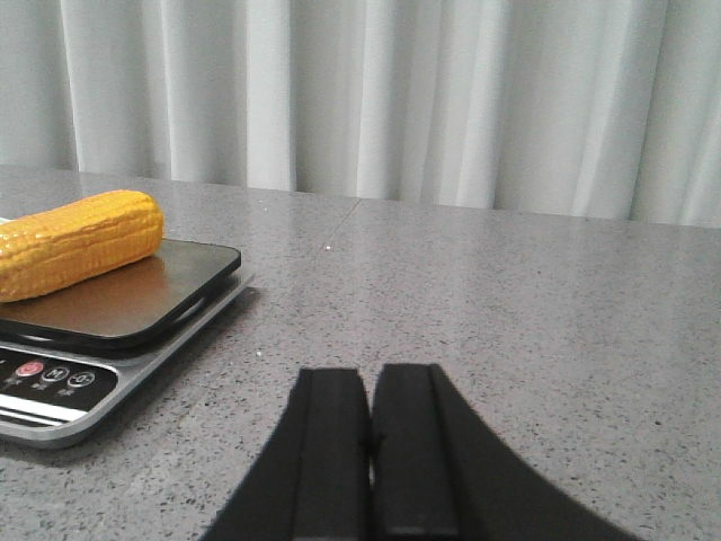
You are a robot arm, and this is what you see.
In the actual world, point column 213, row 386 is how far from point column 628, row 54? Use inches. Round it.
22 in
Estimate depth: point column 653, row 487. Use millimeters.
248 mm
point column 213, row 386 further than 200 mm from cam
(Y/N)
Y
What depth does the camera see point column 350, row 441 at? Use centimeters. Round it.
8 cm
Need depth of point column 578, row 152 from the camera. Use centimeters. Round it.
66 cm
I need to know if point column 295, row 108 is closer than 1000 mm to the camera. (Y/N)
Y
